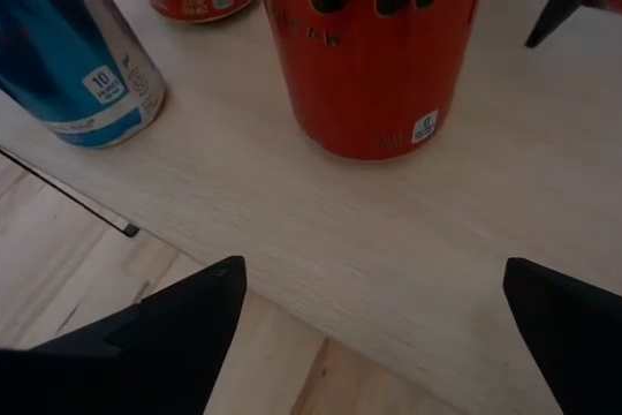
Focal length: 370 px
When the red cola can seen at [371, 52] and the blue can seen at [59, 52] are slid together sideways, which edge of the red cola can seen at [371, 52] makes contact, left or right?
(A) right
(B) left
B

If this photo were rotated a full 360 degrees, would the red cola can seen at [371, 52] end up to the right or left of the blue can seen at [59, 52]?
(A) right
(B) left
A

